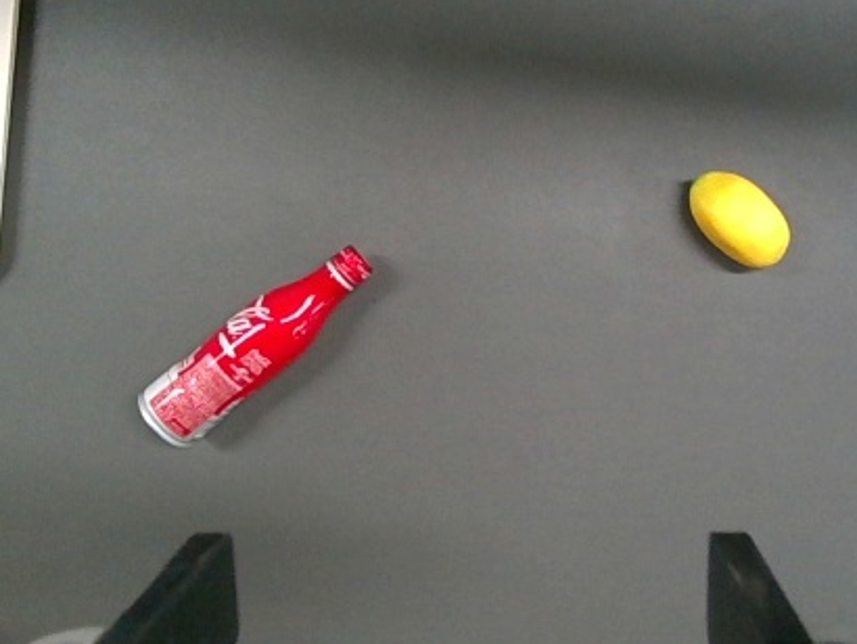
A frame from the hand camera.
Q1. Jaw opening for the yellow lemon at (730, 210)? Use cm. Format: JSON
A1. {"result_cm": 4.9}

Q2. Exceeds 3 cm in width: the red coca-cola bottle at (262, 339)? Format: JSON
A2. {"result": true}

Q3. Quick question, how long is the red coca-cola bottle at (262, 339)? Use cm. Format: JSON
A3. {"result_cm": 18.5}

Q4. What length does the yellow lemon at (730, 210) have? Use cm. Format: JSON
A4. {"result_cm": 8.1}

